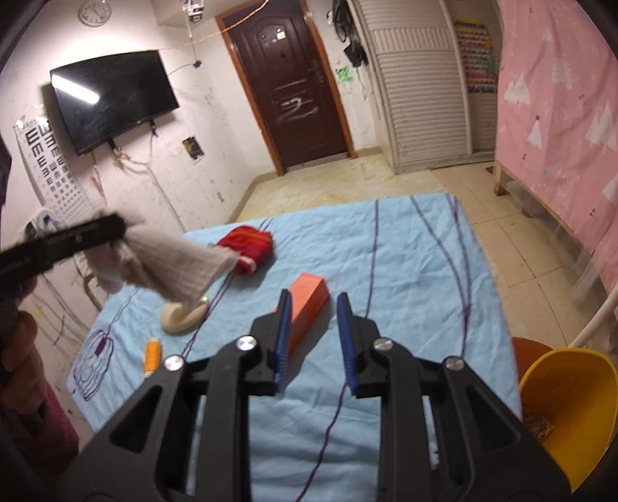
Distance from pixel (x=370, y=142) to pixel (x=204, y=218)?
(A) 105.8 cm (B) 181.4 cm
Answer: B
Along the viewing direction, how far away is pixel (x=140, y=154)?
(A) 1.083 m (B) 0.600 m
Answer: A
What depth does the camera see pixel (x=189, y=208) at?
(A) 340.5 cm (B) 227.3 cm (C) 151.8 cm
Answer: C
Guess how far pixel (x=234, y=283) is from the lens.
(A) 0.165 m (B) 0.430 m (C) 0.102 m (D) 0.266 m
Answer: D
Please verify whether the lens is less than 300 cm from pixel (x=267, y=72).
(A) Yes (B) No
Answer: A
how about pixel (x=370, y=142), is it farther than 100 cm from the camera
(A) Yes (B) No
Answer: A
